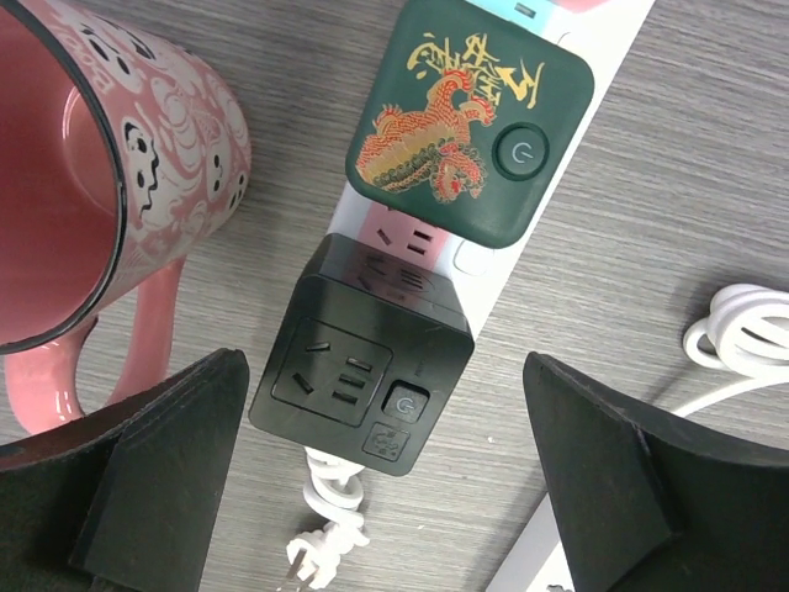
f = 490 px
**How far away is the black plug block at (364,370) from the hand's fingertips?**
0.009 meters

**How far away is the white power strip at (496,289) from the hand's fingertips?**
0.080 meters

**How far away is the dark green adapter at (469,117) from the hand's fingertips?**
0.073 meters

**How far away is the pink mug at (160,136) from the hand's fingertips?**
0.087 meters

